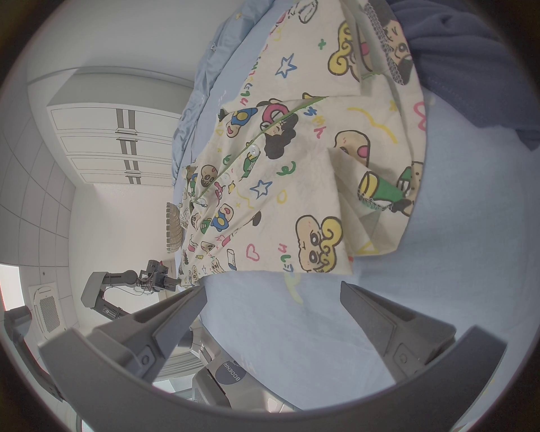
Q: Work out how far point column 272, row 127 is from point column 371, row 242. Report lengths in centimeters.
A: 13.6 centimeters
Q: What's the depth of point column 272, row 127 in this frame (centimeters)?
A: 13.6 centimeters
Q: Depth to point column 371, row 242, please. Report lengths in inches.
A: 3.0 inches
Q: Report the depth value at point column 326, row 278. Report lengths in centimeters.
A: 10.8 centimeters
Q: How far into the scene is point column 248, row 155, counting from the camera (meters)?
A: 0.181 meters
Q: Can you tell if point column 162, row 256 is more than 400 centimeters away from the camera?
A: no
